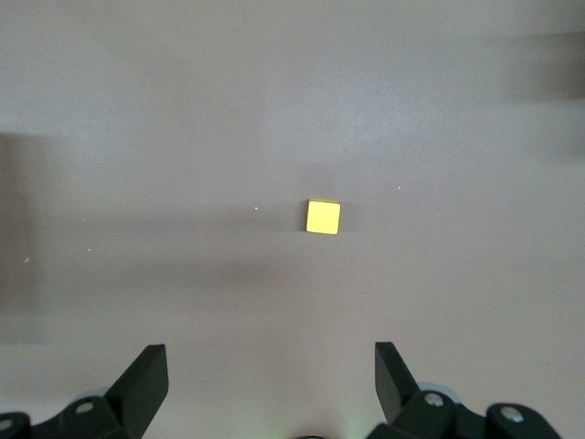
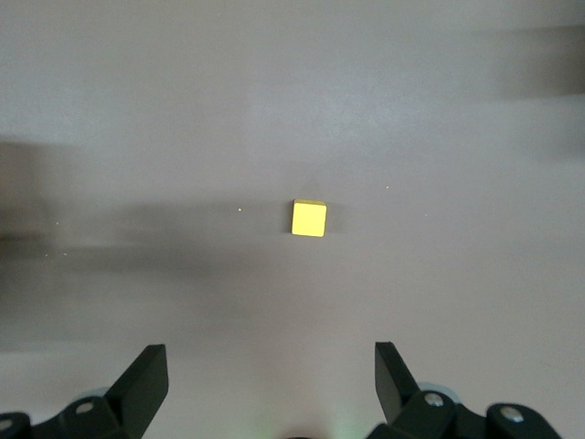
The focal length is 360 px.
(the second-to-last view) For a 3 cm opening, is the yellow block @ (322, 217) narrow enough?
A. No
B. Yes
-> A. No
